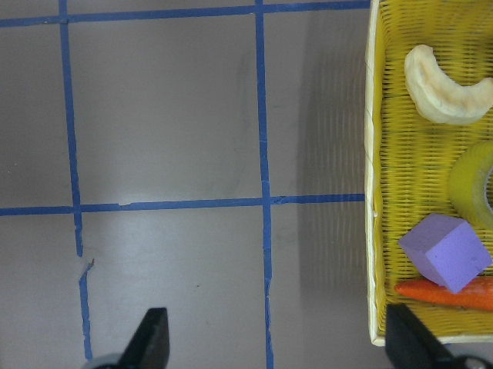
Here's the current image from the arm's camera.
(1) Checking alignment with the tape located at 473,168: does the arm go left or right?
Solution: Going by the photo, right.
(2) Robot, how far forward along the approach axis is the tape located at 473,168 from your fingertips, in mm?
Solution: Around 253 mm forward.
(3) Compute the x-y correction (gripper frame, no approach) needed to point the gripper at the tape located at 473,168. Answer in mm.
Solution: Go 243 mm right and 48 mm up.
